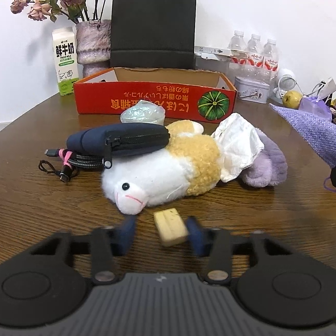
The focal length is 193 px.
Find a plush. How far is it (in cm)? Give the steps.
Location: (163, 171)
Edge pixels: (114, 203), (216, 140)
Size in pixels = sqrt((216 - 114)^2 + (203 - 140)^2) = 120 px
Actual size ≈ 10.9 cm
Distance = focal length * actual size / size in pixels = 193 * 10.9 / 120 = 17.5 cm
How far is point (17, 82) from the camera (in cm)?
66.4
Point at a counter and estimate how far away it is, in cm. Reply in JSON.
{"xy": [21, 201], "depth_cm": 18.3}
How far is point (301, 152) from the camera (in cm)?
29.1
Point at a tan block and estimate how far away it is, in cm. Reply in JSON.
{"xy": [170, 228], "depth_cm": 15.3}
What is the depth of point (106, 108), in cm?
36.9
